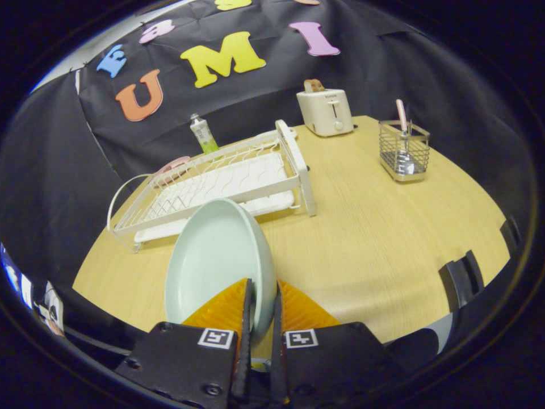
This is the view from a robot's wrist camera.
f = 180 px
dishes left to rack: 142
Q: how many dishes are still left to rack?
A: there are 142 dishes left to rack.
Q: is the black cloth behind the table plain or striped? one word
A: plain
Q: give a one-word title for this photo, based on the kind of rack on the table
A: dishrack
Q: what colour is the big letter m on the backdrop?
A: the letter m is yellow.
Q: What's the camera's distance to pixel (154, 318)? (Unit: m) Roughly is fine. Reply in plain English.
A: It's about 0.19 m away.
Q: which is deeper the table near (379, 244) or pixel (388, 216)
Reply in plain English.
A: It's pixel (388, 216).
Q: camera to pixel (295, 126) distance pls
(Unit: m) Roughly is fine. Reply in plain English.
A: Around 0.79 m.
